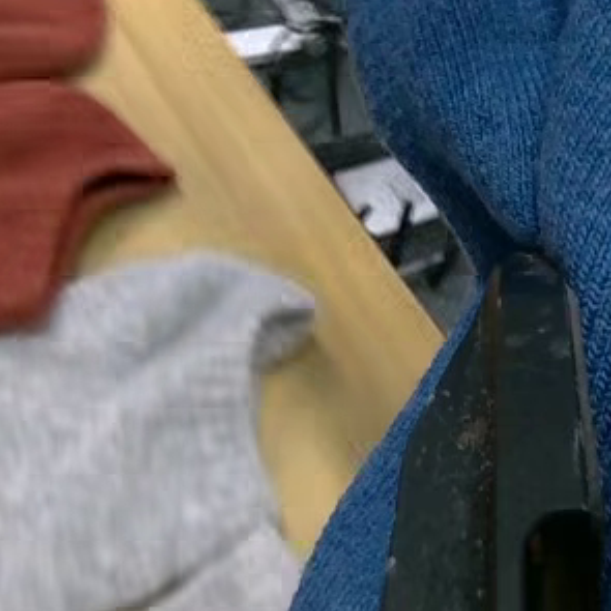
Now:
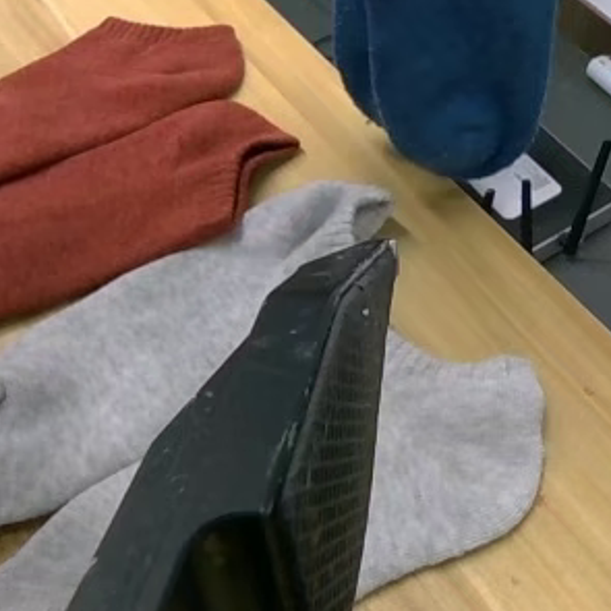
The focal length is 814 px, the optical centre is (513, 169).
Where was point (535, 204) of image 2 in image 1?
[412, 222]
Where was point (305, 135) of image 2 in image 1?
[187, 165]
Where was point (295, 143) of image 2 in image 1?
[169, 177]
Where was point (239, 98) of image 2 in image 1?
[89, 84]
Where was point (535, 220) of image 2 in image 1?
[408, 238]
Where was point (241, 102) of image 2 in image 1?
[91, 92]
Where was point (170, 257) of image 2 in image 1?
out of view
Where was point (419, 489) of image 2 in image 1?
out of view
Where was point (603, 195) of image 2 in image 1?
hidden
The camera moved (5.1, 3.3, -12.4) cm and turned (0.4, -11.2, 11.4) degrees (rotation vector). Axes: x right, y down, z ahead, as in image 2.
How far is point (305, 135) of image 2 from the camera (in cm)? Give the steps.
Match in image 1: (187, 165)
Lens distortion: small
Without the rotation = (187, 165) rotated by (-0.4, 11.2, -11.4) degrees = (365, 216)
Shift in y = 216 - 135 = 81 px
Pixels from centre = 216 - 169 = 47 px
Depth = (focal length × move down - pixels from centre × move ahead) / shift = (814 × 3.3 - 47 × (-12.4)) / 81 = (2686.2 - (-582.8)) / 81 = 3269 / 81 = 40.4 cm
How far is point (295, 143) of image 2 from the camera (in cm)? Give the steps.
Match in image 1: (169, 177)
Lens distortion: small
Without the rotation = (169, 177) rotated by (-0.4, 11.2, -11.4) degrees = (351, 231)
Shift in y = 231 - 143 = 88 px
Pixels from centre = 231 - 169 = 62 px
Depth = (focal length × move down - pixels from centre × move ahead) / shift = (814 × 3.3 - 62 × (-12.4)) / 88 = (2686.2 - (-768.8)) / 88 = 3455 / 88 = 39.3 cm
